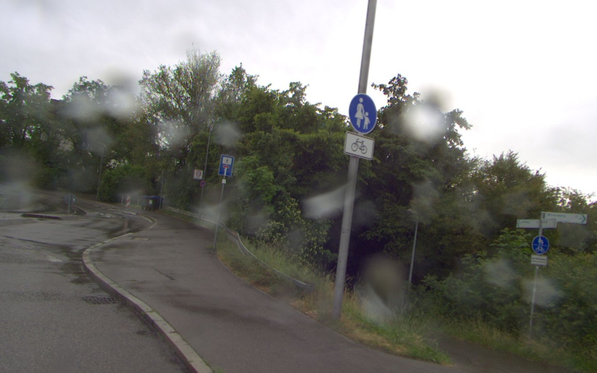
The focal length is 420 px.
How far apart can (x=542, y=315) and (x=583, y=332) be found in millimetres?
823

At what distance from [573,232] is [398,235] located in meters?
7.02

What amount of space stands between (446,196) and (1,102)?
244 feet

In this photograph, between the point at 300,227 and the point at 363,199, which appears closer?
the point at 300,227

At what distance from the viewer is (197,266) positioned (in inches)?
396

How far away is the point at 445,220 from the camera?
15.1 metres

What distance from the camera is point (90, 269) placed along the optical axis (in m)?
8.54

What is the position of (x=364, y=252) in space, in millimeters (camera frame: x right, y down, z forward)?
(3483, 3336, 21868)

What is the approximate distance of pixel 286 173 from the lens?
14330 millimetres

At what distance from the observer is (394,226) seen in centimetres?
1757

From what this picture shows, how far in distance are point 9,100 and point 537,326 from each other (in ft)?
263

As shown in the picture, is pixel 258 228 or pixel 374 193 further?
pixel 374 193

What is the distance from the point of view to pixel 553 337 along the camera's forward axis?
347 inches

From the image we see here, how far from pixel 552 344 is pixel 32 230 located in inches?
622

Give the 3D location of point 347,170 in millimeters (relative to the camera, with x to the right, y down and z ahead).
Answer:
(1978, -589, 16853)

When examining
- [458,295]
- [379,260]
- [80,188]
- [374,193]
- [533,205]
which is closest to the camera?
[458,295]

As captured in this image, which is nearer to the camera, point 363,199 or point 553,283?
point 553,283

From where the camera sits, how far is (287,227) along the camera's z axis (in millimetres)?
15389

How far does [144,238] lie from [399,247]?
388 inches

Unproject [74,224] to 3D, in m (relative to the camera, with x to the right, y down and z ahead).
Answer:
(-10.11, 1.69, 19.31)

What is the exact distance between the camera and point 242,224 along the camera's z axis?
14382 mm

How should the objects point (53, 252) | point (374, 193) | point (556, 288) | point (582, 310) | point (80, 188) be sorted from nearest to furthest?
point (582, 310) < point (556, 288) < point (53, 252) < point (374, 193) < point (80, 188)

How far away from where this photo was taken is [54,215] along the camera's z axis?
2130 centimetres
